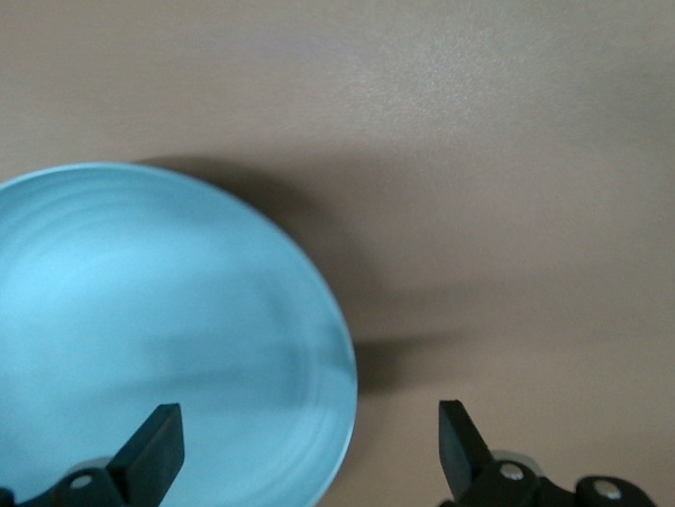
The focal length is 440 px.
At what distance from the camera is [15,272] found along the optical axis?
20.0 cm

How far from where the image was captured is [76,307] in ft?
0.67

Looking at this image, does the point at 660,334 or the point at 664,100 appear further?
the point at 660,334

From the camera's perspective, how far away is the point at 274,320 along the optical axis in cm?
20.4

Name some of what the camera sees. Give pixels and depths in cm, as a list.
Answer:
- blue plate (147, 338): 20.8 cm

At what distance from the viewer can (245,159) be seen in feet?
0.62

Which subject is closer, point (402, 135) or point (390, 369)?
point (402, 135)

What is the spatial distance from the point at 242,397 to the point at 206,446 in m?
0.04

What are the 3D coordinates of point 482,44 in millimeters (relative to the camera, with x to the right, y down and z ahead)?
(59, -86, 176)

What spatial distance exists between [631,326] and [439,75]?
0.491ft

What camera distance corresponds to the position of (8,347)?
0.21 meters

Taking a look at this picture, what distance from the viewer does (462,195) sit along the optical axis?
0.19 meters

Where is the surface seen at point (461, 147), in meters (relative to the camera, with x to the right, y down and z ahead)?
(0.053, -0.046, 0.186)

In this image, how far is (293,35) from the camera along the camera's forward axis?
17.5 cm

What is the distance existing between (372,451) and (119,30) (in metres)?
0.23

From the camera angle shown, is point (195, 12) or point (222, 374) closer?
point (195, 12)

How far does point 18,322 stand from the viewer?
0.21m

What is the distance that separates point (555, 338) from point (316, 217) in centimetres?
12.9
